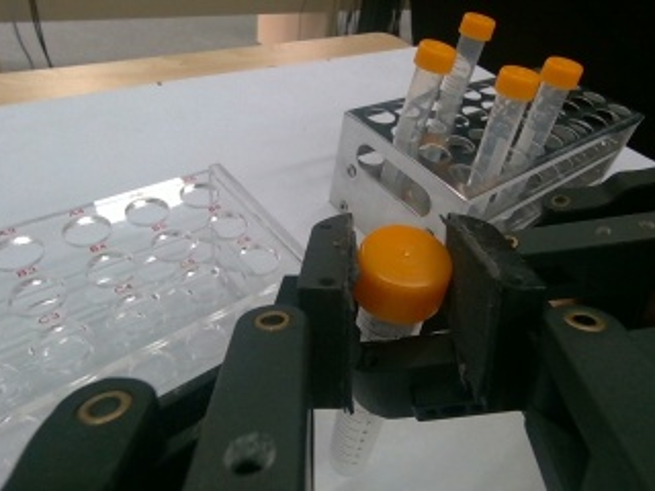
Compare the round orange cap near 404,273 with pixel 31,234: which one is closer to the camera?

The round orange cap near 404,273.

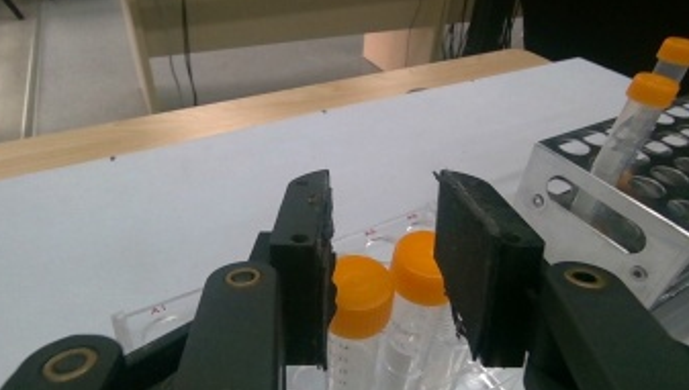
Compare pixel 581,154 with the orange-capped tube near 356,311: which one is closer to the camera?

The orange-capped tube near 356,311.

